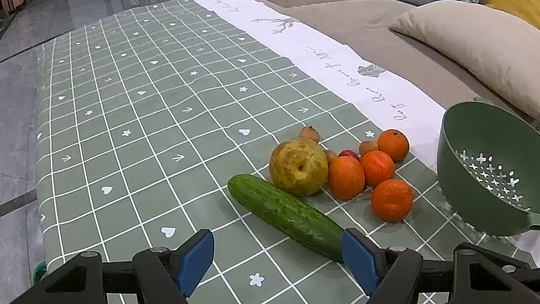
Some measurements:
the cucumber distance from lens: 11.8 inches
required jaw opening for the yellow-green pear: 2.4 inches
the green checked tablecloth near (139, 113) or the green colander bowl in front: The green colander bowl
